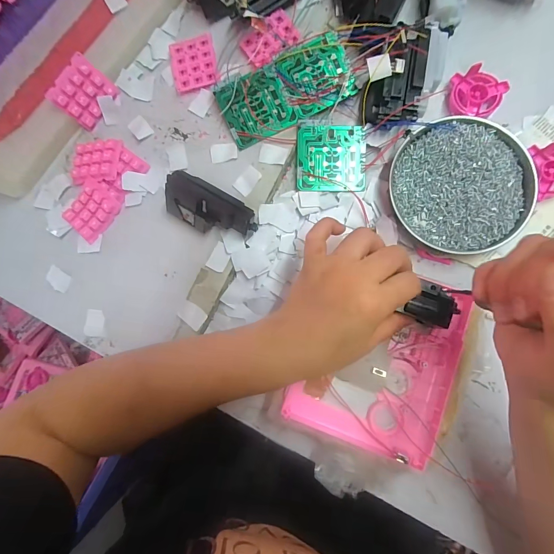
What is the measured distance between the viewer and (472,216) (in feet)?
1.069

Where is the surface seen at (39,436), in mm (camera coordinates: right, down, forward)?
(-174, 117, 240)

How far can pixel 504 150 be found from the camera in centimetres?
32.6

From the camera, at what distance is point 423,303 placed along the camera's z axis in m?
0.280

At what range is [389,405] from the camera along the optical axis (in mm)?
299

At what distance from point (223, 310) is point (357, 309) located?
0.563ft

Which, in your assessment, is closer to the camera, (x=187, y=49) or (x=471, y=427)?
(x=471, y=427)

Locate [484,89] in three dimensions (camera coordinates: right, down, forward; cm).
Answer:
(21.1, -19.1, 33.4)

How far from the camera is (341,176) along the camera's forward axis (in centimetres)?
35.2

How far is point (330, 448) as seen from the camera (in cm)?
30.7

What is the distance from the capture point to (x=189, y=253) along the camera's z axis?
0.356 m

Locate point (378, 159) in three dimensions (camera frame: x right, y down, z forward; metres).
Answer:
(0.108, -0.126, 0.350)

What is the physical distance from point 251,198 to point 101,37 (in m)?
0.253

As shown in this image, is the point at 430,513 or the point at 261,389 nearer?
the point at 261,389

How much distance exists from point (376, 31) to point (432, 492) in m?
0.470

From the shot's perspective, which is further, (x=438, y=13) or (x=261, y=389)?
(x=438, y=13)

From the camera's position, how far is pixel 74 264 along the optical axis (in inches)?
14.54

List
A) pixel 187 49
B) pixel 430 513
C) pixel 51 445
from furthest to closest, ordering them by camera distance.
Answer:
pixel 187 49 > pixel 430 513 > pixel 51 445

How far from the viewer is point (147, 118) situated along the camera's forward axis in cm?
37.6

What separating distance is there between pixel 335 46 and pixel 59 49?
314 mm

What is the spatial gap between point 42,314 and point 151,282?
130mm

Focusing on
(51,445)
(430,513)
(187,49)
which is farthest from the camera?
(187,49)
